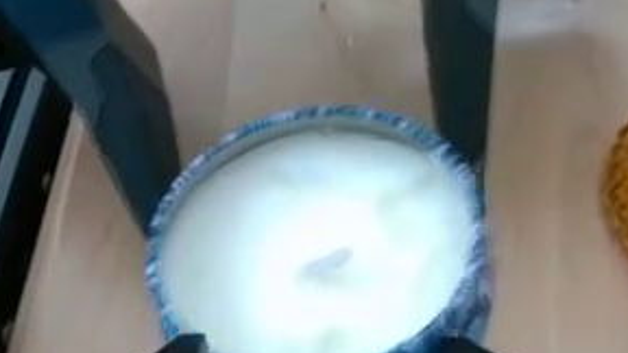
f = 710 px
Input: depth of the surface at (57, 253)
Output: Roughly 17.4 cm.
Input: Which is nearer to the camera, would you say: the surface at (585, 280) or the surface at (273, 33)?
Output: The surface at (585, 280).
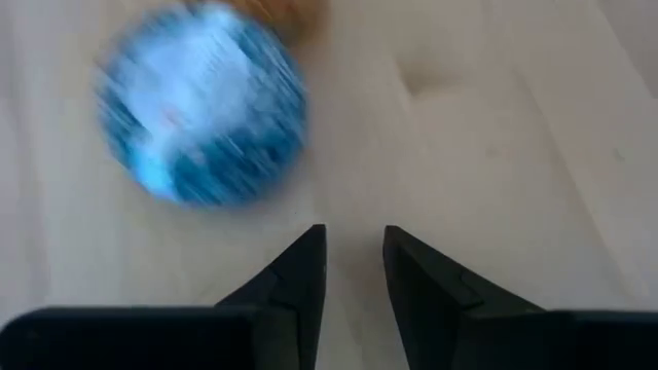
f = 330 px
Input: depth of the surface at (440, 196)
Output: Roughly 12.2 cm.
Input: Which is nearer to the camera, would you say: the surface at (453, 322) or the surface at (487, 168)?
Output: The surface at (453, 322).
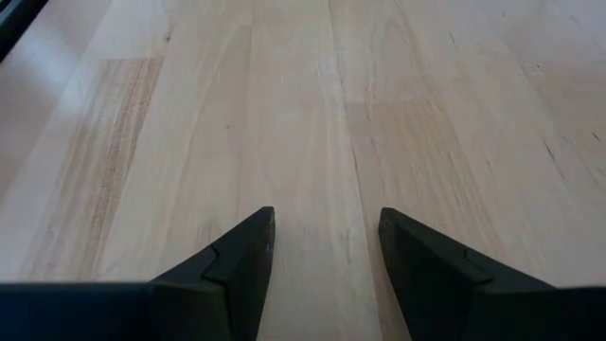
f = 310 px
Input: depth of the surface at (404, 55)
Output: Roughly 16.5 cm.
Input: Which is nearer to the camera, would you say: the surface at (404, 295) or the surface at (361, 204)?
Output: The surface at (404, 295).
